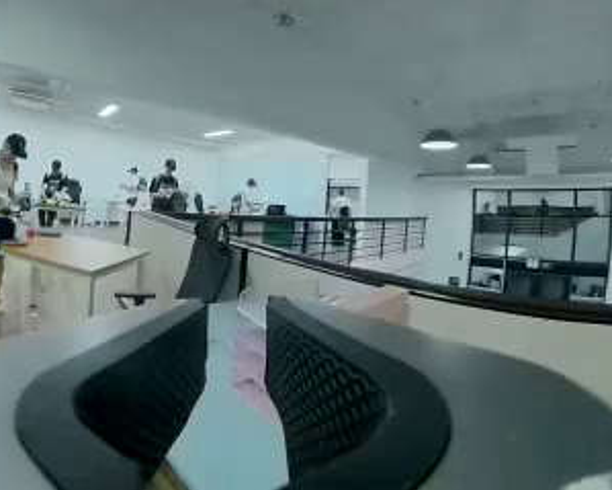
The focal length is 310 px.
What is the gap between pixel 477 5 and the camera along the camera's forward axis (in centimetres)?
267.6

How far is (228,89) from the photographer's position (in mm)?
3125

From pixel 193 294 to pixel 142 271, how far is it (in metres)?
0.952

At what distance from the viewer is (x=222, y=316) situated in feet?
4.370

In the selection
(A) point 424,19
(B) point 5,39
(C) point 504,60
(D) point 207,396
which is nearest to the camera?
(D) point 207,396

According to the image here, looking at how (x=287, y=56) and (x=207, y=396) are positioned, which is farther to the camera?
(x=287, y=56)

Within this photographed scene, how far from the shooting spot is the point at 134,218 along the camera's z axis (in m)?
2.627

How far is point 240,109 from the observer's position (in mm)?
3333

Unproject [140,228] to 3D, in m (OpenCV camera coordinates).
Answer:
(-1.452, -0.086, 2.517)

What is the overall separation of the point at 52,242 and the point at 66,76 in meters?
1.484

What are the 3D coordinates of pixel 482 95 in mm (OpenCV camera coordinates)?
(3251, -2414, 4876)

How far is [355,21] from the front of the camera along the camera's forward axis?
3179 millimetres

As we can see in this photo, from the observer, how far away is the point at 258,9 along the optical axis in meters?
2.884

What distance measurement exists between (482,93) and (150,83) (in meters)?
5.372

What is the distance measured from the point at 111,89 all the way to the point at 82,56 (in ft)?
1.368

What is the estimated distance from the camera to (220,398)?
80.0 centimetres

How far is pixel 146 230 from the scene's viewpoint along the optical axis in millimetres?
2437

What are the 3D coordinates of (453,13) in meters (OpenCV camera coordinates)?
(1.882, -2.522, 2.886)

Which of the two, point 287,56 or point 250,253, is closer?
point 250,253

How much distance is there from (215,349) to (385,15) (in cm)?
383.1

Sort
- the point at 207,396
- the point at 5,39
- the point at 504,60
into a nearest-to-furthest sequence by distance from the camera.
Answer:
1. the point at 207,396
2. the point at 5,39
3. the point at 504,60

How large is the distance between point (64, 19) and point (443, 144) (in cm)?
474.4

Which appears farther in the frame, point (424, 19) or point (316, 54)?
point (316, 54)
